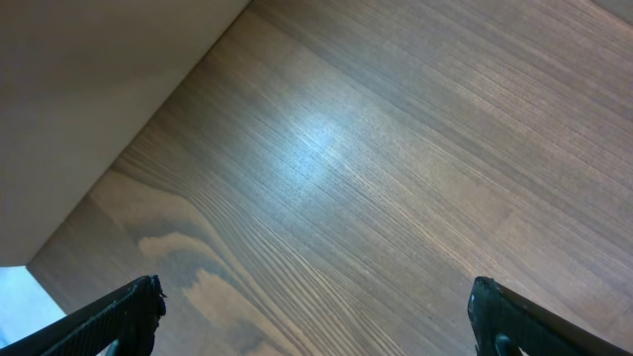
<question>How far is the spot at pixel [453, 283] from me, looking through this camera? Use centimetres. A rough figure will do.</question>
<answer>Approximately 40 cm.</answer>
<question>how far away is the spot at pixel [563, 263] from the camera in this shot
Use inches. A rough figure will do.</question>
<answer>Approximately 15 in.</answer>
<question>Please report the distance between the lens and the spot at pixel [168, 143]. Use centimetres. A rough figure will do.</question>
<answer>Somewhere near 48 cm.</answer>
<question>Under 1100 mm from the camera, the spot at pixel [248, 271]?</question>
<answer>Yes</answer>
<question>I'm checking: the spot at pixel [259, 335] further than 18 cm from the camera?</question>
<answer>Yes</answer>
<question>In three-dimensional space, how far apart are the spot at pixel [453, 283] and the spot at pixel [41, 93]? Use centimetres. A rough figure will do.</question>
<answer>Just about 53 cm.</answer>
